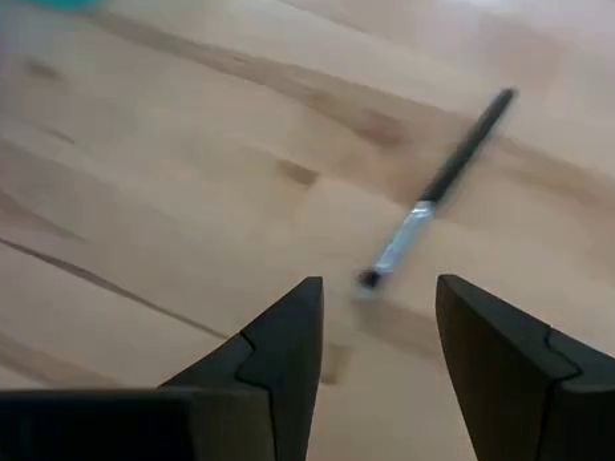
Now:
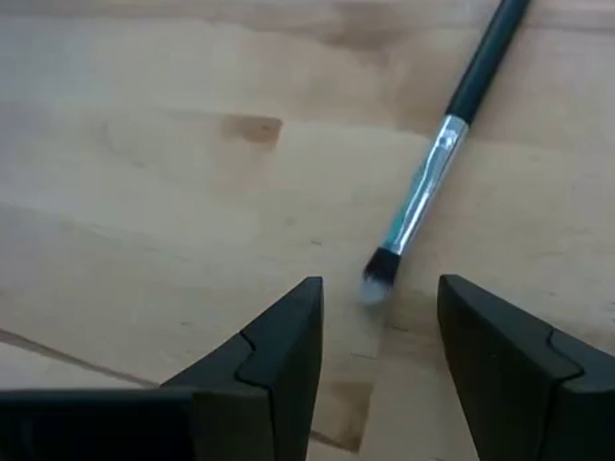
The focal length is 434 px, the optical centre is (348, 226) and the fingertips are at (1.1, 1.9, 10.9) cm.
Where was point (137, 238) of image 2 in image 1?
[197, 224]
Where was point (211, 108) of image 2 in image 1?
[268, 150]
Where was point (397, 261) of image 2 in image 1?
[378, 279]
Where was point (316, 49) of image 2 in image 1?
[350, 135]
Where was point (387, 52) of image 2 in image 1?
[392, 150]
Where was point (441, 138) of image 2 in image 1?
[415, 212]
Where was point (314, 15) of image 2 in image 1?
[352, 112]
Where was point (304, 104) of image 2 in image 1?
[335, 167]
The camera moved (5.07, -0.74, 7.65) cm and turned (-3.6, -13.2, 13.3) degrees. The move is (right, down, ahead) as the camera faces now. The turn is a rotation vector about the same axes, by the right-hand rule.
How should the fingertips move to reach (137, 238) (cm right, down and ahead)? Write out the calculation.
Same point in image 1: (197, 224)
Lens distortion: small
Corrected for the turn = (197, 224) rotated by (3.6, 13.2, -13.3) degrees = (302, 219)
Parallax in x = 302 - 137 = 165 px
Pixels from centre = 302 - 348 = -46 px
Depth = (focal length * move right - pixels from centre * move ahead) / parallax = (434 * 5.07 - (-46) * 7.65) / 165 = (2200.38 - (-351.9)) / 165 = 2552.28 / 165 = 15.5 cm
Right of the camera = (x - centre x) * depth / focal length = (137 - 348) * 15.5 / 434 = -7.5 cm
Down from the camera = (y - centre y) * depth / focal length = (238 - 226) * 15.5 / 434 = 0.4 cm
Offset = (right, down, depth) - fingertips = (-7.5, 0.4, 15.5) - (1.1, 1.9, 10.9) = (-8.6, -1.5, 4.6) cm
Would closing now pinch that exact spot? no
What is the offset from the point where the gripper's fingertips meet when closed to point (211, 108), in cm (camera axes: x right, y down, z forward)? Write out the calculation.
Same point in image 1: (268, 150)
Lens distortion: small
Corrected for the turn = (268, 150) rotated by (3.6, 13.2, -13.3) degrees = (349, 132)
Parallax in x = 349 - 211 = 138 px
Pixels from centre = 349 - 348 = 1 px
Depth = (focal length * move right - pixels from centre * move ahead) / parallax = (434 * 5.07 - 1 * 7.65) / 138 = (2200.38 - 7.65) / 138 = 2192.73 / 138 = 15.9 cm
Right of the camera = (x - centre x) * depth / focal length = (211 - 348) * 15.9 / 434 = -5.0 cm
Down from the camera = (y - centre y) * depth / focal length = (108 - 226) * 15.9 / 434 = -4.3 cm
Offset = (right, down, depth) - fingertips = (-5.0, -4.3, 15.9) - (1.1, 1.9, 10.9) = (-6.1, -6.2, 5.0) cm
Would closing now pinch that exact spot? no
